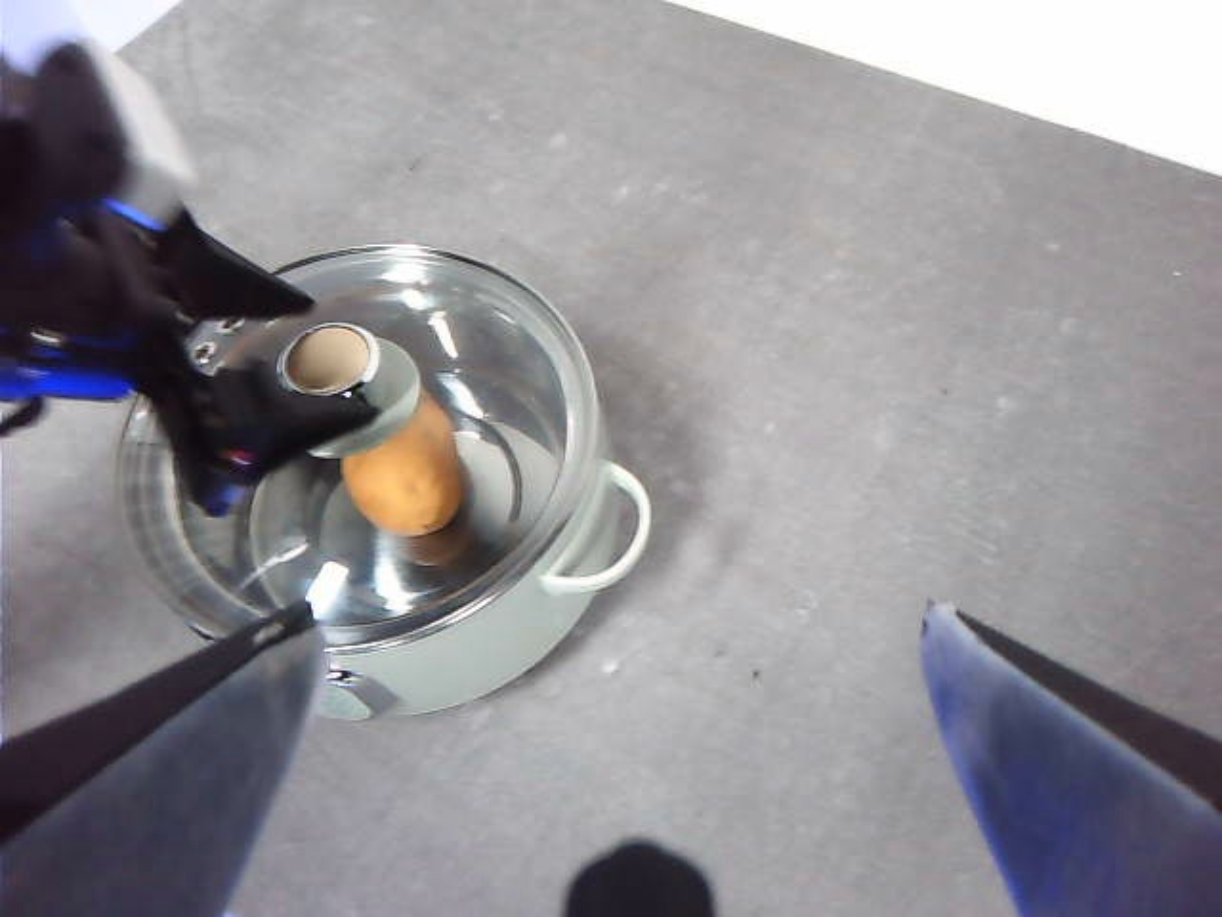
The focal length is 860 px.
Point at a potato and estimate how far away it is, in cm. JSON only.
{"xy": [403, 478], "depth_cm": 46.4}
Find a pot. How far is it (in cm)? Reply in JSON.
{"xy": [573, 554], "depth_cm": 42.5}
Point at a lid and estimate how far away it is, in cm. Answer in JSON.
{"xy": [478, 365], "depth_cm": 51.8}
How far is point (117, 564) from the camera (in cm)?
55.7
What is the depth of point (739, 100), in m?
0.735
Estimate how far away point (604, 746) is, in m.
0.492
